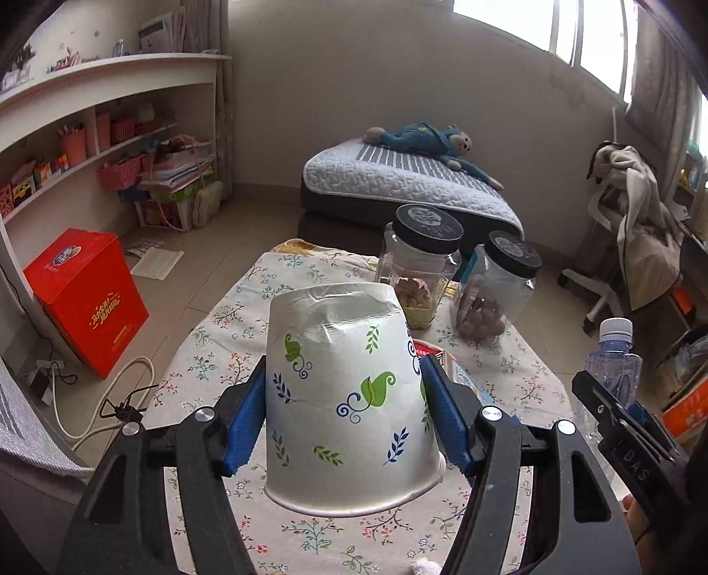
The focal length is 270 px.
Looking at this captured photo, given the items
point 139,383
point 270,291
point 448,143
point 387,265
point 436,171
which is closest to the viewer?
point 387,265

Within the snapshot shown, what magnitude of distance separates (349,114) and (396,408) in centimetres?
118.1

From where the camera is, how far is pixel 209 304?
0.741 meters

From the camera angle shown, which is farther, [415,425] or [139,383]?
[139,383]

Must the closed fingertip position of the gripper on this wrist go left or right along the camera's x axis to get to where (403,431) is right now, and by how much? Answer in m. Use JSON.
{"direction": "right", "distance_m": 0.019}

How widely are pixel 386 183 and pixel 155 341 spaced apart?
2.386ft

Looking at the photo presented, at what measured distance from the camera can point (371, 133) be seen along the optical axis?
0.790 metres

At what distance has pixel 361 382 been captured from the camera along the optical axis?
3.48 inches

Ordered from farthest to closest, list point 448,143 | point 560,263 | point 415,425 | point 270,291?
point 560,263 → point 448,143 → point 270,291 → point 415,425

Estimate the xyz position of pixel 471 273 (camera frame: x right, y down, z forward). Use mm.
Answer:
(188, -30, 388)

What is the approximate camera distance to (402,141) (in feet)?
2.541

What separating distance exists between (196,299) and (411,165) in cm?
74.0

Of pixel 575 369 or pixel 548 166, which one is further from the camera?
pixel 548 166

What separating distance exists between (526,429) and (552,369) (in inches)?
36.01

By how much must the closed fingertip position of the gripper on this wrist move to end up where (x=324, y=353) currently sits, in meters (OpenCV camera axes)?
(-0.008, -0.014, -0.038)

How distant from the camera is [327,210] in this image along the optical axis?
0.658 meters

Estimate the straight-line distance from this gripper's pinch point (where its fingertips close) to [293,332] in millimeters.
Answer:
43

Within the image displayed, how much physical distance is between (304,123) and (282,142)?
13.8cm

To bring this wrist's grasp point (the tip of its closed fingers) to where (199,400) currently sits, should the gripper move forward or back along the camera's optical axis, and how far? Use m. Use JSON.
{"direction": "forward", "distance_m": 0.149}

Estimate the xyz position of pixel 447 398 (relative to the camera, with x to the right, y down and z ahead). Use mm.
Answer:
(35, 37, 88)

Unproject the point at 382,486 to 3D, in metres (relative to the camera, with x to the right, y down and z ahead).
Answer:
(0.011, 0.065, 0.074)

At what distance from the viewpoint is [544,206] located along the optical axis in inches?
41.69

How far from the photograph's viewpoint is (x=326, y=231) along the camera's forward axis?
0.671 m

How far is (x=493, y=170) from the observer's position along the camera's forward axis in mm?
1017

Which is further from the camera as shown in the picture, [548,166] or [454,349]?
[548,166]

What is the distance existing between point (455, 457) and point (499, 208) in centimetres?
64.7

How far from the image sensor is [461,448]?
0.068 m
